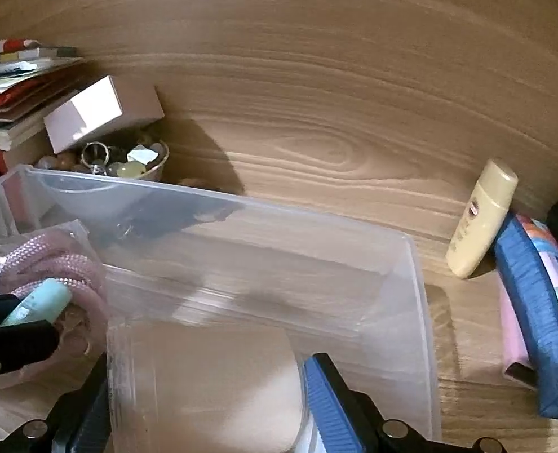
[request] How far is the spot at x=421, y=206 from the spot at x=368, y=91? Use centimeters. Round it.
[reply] 12
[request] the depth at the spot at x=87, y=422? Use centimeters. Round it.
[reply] 6
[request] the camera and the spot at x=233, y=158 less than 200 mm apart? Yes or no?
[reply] no
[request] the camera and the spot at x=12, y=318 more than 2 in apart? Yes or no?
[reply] yes
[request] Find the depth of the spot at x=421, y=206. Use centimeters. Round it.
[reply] 31
